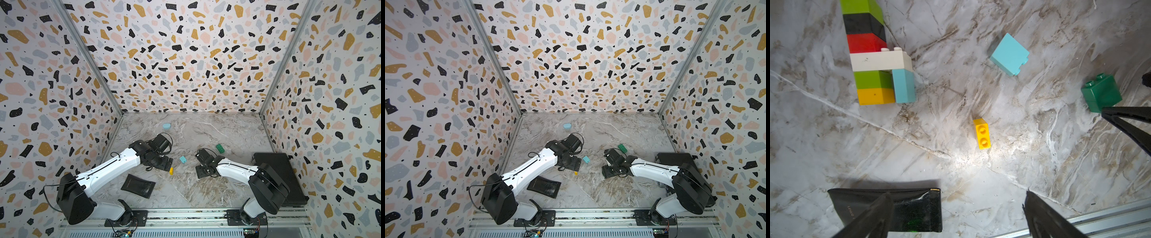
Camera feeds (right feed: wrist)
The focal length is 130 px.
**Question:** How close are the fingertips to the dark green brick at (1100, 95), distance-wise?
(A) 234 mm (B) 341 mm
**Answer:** A

